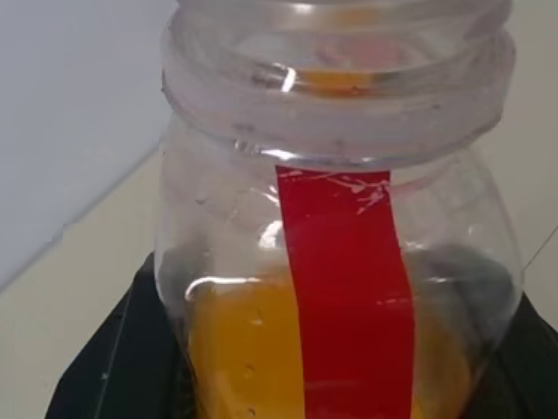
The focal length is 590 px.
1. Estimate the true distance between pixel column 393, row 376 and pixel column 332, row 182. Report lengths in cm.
I get 2.1 cm.
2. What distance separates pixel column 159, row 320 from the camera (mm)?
Roughly 67 mm.
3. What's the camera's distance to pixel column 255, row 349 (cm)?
6.1 cm.
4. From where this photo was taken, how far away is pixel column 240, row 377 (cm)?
Estimated at 6.2 cm.
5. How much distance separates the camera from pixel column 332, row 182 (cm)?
Around 6.6 cm.
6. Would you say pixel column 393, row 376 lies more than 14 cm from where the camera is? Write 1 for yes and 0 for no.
0
